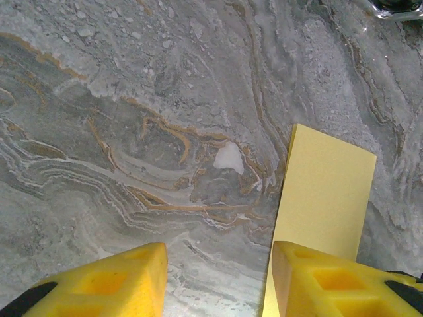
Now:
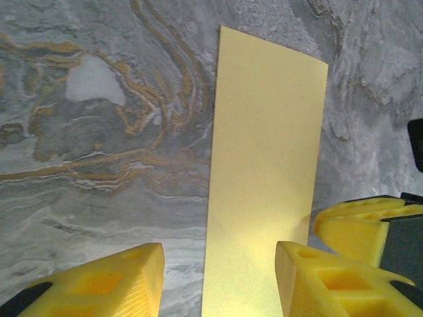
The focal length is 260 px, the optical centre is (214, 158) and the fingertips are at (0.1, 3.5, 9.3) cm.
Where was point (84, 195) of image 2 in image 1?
[208, 229]
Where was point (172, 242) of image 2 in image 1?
[252, 281]
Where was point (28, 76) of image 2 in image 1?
[199, 151]
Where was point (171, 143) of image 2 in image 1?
[264, 205]
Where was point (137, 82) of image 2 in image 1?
[252, 161]
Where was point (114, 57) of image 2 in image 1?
[243, 144]
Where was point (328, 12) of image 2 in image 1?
[391, 121]
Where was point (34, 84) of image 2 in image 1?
[200, 155]
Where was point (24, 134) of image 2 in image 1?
[189, 184]
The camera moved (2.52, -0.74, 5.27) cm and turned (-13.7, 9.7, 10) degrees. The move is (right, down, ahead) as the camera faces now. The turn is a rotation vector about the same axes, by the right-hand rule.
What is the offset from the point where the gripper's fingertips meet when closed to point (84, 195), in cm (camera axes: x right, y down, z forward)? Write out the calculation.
Same point in image 1: (208, 229)
Lens distortion: small
Corrected for the turn = (208, 229) rotated by (13.7, -9.7, -10) degrees = (171, 170)
Parallax in x = 171 - 84 = 87 px
Pixels from centre = 171 - 214 = -43 px
Depth = (focal length · move right - pixels from centre · move ahead) / parallax = (260 · 2.52 - (-43) · 5.27) / 87 = (655.2 - (-226.61)) / 87 = 881.81 / 87 = 10.1 cm
Right of the camera = (x - centre x) · depth / focal length = (84 - 214) · 10.1 / 260 = -5.0 cm
Down from the camera = (y - centre y) · depth / focal length = (195 - 158) · 10.1 / 260 = 1.4 cm
From the fingertips = (right, down, depth) - fingertips = (-5.0, 1.4, 10.1) - (0.1, 3.5, 9.3) = (-5.1, -2.1, 0.8) cm
Between the fingers? no
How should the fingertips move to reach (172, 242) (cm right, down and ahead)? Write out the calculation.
Same point in image 1: (252, 281)
Lens distortion: small
Corrected for the turn = (252, 281) rotated by (13.7, -9.7, -10) degrees = (220, 207)
Parallax in x = 220 - 172 = 48 px
Pixels from centre = 220 - 214 = 6 px
Depth = (focal length · move right - pixels from centre · move ahead) / parallax = (260 · 2.52 - 6 · 5.27) / 48 = (655.2 - 31.62) / 48 = 623.58 / 48 = 13.0 cm
Right of the camera = (x - centre x) · depth / focal length = (172 - 214) · 13.0 / 260 = -2.1 cm
Down from the camera = (y - centre y) · depth / focal length = (242 - 158) · 13.0 / 260 = 4.2 cm
From the fingertips = (right, down, depth) - fingertips = (-2.1, 4.2, 13.0) - (0.1, 3.5, 9.3) = (-2.2, 0.7, 3.7) cm
Between the fingers? no
